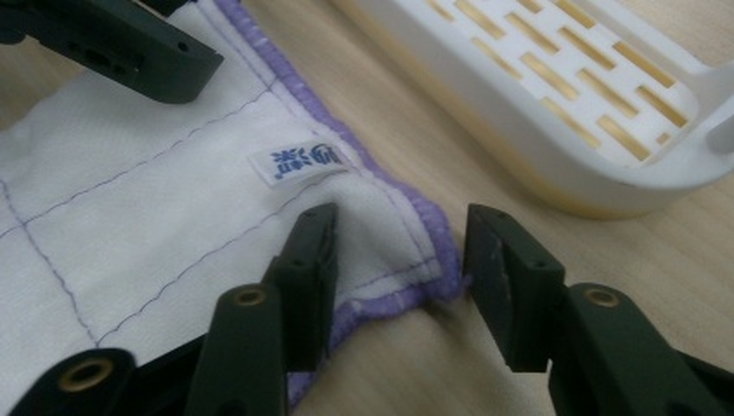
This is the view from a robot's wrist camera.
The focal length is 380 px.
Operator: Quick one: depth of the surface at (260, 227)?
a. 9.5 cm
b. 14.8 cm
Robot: a.
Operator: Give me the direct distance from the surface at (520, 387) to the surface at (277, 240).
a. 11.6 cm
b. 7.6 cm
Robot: b.
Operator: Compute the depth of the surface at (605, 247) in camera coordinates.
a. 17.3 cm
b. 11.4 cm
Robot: b.
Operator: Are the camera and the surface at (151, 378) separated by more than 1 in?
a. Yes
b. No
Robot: a.
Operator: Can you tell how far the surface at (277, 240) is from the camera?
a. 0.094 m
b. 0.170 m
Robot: a.
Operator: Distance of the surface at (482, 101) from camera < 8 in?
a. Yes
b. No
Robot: a.
